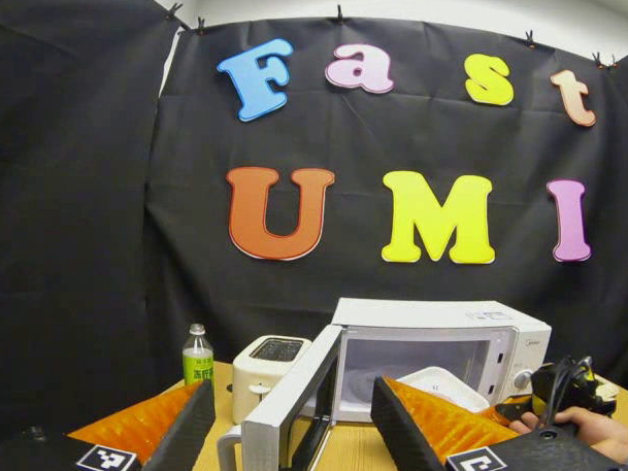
Compute the depth of the green bottle at (198, 355) in camera coordinates. (Unit: cm)
Answer:
about 54.6 centimeters
Not the pixel distance, the real one: how far is point (239, 40) from the toaster at (266, 368)? (Unit: cm)
Answer:
about 119.9 centimeters
Which one is less deep in the scene, the toaster at (266, 368) or point (275, 96)?
Answer:
the toaster at (266, 368)
